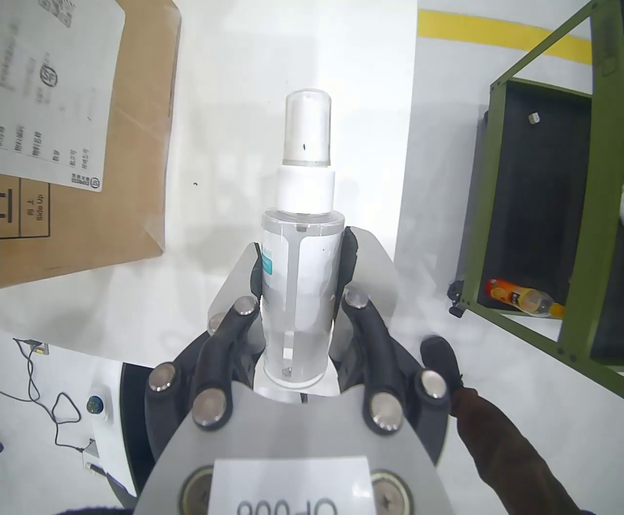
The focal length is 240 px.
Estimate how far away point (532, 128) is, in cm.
60.8
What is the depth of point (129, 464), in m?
0.581
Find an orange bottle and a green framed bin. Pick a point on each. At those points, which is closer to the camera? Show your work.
Orange bottle: pixel (524, 297), depth: about 55.8 cm
Green framed bin: pixel (537, 220), depth: about 63.6 cm
Depths: 55.8 < 63.6
Closer: orange bottle
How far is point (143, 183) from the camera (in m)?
0.195
